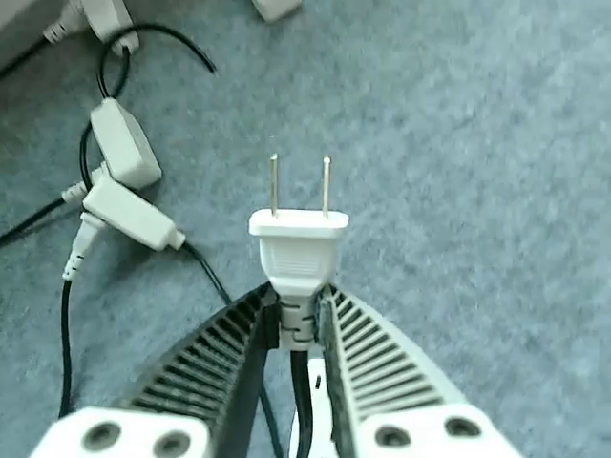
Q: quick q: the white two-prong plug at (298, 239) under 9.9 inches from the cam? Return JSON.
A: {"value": true}
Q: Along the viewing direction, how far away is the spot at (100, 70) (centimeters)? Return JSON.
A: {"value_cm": 30.6}
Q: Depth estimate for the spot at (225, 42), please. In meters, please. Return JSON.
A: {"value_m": 0.305}
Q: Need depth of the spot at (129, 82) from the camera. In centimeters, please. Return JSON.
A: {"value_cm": 30.9}
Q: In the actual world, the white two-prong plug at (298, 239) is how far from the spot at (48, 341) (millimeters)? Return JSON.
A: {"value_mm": 222}
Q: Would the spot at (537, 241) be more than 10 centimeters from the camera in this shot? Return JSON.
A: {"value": true}
